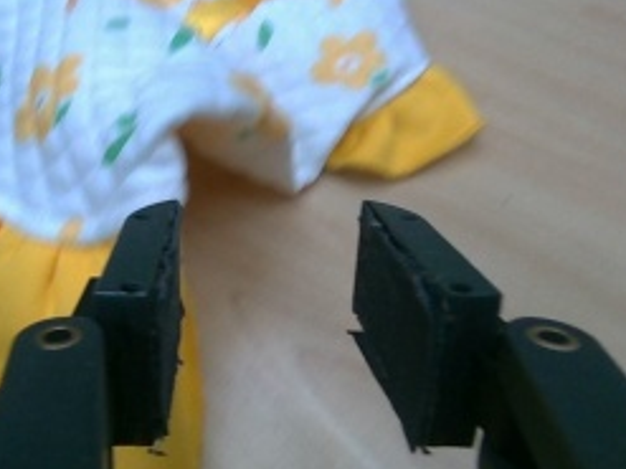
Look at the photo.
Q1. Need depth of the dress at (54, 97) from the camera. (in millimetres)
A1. 155 mm

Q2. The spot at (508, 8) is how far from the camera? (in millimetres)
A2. 292 mm

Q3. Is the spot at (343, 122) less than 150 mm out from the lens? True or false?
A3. false

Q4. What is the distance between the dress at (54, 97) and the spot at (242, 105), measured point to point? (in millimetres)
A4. 57 mm

